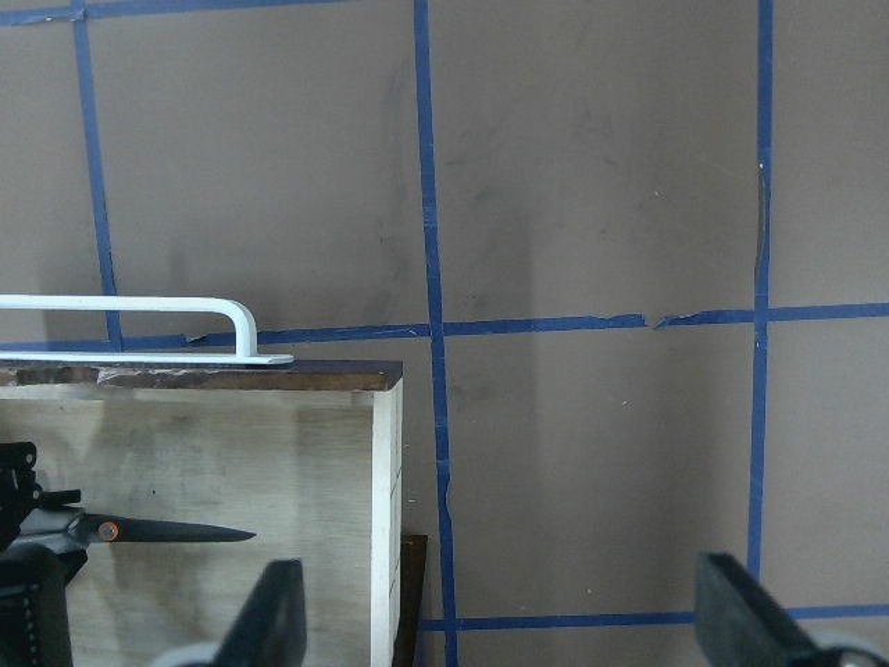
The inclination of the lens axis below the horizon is 81°.
